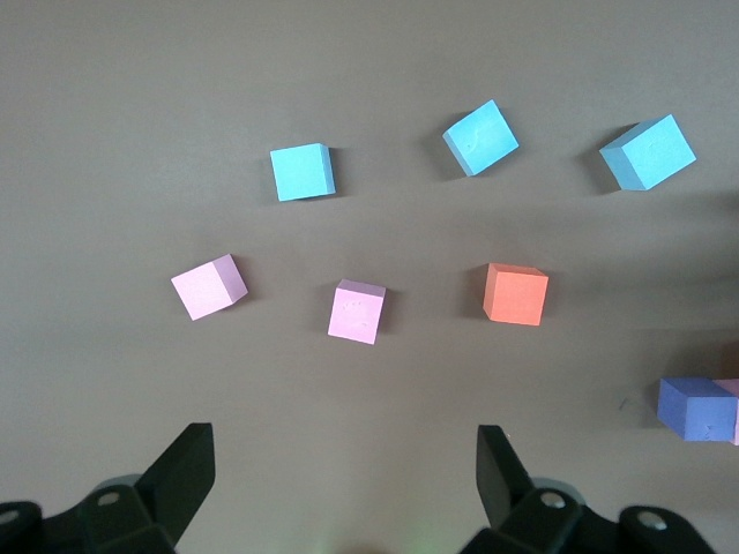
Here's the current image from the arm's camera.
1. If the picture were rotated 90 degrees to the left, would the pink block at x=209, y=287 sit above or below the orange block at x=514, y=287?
below
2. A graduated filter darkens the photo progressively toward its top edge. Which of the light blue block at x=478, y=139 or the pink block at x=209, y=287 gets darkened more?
the light blue block
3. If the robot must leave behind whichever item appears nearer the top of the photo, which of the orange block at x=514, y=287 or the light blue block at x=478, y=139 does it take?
the orange block
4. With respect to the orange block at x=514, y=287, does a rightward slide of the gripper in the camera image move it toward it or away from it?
toward it
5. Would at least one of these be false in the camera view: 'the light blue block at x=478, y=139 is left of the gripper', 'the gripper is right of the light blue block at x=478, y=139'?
yes
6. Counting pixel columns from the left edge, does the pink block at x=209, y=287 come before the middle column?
yes
